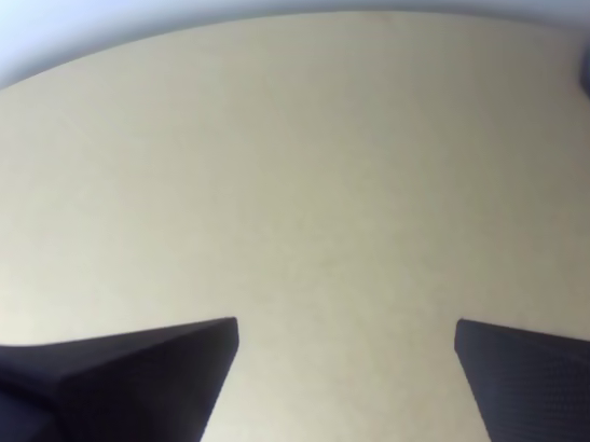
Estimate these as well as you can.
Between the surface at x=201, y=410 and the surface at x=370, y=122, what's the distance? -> 13.9 in
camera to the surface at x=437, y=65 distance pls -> 16.8 in
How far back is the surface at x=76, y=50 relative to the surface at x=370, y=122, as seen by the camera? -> 2.9 in
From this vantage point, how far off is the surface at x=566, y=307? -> 13.6 in
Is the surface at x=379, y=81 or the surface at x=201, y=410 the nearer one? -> The surface at x=201, y=410
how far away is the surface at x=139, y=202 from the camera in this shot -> 12.9 in
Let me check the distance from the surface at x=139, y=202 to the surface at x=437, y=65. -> 15.3 in
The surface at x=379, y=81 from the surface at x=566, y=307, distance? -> 13.9 in
